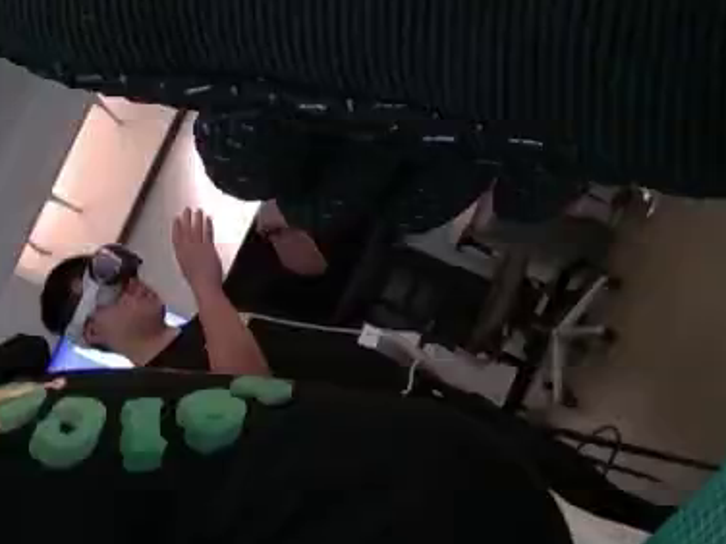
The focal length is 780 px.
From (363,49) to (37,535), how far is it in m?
0.474

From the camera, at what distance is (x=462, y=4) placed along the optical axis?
6.8 centimetres

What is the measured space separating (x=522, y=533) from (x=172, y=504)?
23.8 cm

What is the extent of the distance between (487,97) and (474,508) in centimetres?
49.2

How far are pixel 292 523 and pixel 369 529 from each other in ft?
0.163

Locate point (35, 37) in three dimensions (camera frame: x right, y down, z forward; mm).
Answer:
(-37, -26, 86)

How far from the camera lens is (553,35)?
0.066m

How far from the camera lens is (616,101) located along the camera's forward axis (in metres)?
0.066

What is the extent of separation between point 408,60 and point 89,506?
1.543 feet

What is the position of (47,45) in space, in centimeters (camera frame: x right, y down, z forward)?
(-3.5, -2.5, 8.6)

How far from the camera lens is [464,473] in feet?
1.784

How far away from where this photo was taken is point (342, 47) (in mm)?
73

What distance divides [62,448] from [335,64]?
19.55 inches

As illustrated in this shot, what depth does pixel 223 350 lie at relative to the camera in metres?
1.108

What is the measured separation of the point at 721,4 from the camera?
0.198 ft

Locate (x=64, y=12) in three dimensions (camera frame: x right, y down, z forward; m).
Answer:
(-0.032, -0.028, 0.083)

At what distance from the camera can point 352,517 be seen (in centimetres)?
49.8

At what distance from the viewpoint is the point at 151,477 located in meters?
0.501
